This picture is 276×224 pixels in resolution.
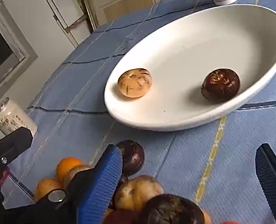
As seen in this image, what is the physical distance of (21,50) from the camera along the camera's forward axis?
4.631 ft

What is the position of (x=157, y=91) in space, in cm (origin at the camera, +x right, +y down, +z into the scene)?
(2.6, -2.7, 32.2)

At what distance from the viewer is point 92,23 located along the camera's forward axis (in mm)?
1610

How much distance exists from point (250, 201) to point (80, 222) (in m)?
0.137

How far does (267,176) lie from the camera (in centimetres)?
9.1

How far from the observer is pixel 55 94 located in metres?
0.542

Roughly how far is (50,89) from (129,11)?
1037mm

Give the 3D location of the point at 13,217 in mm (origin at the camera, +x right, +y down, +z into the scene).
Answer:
(-51, 42, 80)

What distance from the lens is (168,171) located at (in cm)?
22.8

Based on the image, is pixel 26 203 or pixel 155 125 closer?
pixel 155 125

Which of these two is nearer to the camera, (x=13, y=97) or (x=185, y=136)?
(x=185, y=136)

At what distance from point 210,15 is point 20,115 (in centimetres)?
39.0

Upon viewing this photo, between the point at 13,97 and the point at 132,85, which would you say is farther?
the point at 13,97

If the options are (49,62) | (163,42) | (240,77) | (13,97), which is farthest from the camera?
(49,62)

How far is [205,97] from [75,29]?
156.3cm

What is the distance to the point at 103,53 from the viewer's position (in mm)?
576

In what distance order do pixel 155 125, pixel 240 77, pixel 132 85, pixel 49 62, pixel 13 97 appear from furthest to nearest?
pixel 49 62
pixel 13 97
pixel 132 85
pixel 240 77
pixel 155 125

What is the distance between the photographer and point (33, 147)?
1.391 feet

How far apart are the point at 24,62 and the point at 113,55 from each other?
111.7 centimetres

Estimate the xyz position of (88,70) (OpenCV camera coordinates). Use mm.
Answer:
(-115, -93, 544)

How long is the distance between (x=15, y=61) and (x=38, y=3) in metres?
0.397

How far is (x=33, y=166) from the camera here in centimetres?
38.0

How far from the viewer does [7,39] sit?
132.8 cm
